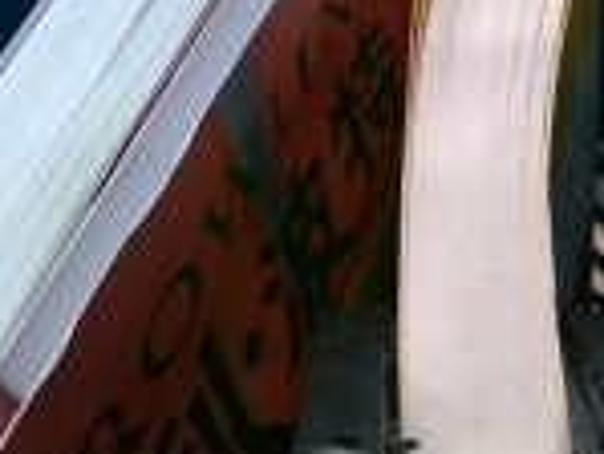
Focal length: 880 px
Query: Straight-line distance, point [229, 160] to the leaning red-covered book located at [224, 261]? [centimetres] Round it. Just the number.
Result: 1
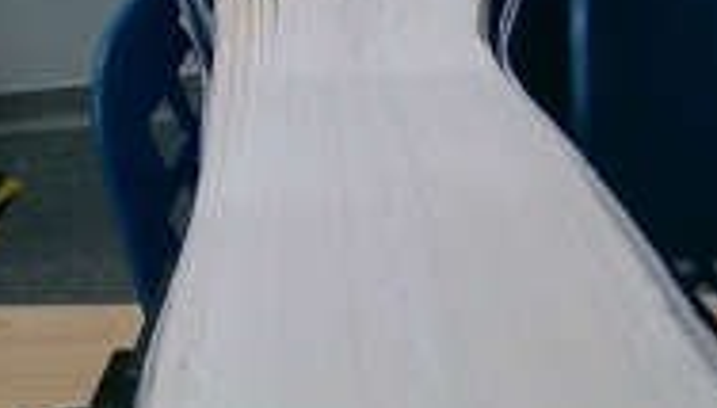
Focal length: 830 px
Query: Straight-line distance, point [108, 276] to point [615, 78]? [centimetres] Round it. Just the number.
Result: 126
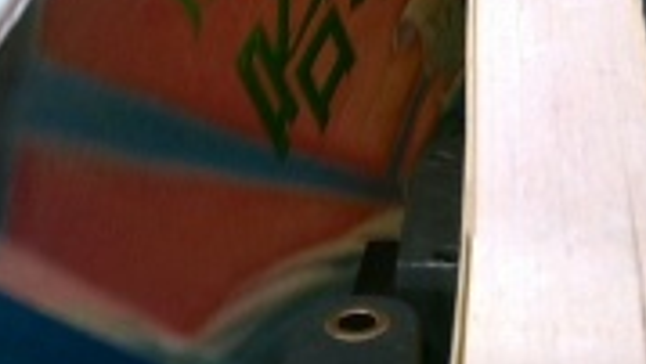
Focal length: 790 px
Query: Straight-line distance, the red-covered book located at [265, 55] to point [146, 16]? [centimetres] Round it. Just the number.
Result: 2
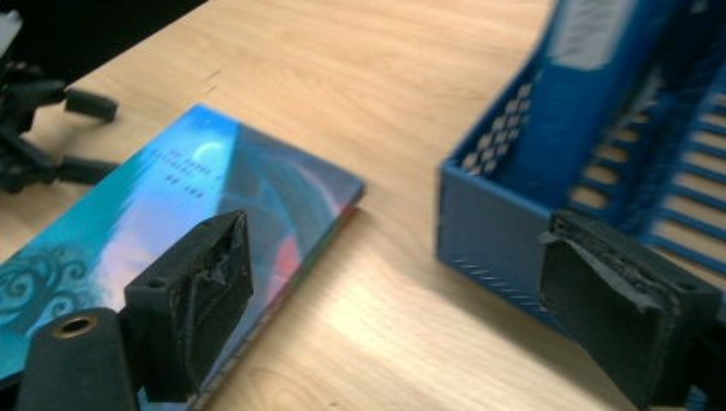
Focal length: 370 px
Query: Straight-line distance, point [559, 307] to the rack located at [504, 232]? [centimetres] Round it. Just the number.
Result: 9
